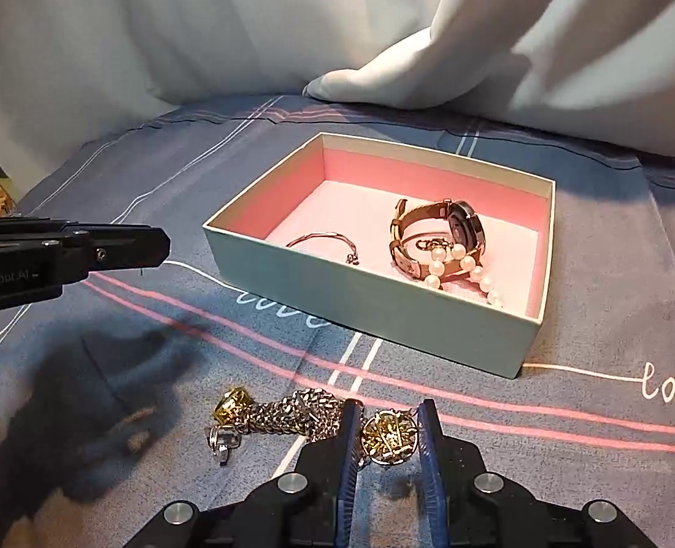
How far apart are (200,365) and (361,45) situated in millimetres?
450

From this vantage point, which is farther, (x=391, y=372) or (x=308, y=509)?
(x=391, y=372)

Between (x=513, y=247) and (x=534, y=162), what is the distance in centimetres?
14.4

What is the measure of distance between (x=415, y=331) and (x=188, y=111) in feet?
2.06

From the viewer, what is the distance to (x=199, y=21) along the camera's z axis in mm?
449

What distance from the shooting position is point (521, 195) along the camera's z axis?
10.35 inches

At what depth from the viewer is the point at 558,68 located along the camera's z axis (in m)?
0.27

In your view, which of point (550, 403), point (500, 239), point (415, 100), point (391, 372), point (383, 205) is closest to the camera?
point (550, 403)

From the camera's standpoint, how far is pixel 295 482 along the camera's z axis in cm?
7.2

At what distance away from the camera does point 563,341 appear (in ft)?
0.62

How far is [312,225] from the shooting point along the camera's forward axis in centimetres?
30.0

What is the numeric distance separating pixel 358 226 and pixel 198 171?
23.7 cm

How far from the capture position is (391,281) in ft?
0.59

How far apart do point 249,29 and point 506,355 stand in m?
0.54

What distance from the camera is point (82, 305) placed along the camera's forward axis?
261 millimetres

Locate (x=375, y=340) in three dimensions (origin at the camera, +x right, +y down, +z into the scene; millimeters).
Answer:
(21, 38, 214)

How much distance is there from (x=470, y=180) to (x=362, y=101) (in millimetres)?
234

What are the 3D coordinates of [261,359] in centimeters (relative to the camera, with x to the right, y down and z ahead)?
(-4.4, 4.8, 20.9)

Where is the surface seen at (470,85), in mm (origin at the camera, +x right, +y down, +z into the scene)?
(141, -217, 369)

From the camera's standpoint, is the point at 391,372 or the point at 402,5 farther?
the point at 402,5

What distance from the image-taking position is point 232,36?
1.552 ft

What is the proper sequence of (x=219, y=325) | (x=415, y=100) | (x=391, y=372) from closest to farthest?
(x=391, y=372) < (x=219, y=325) < (x=415, y=100)
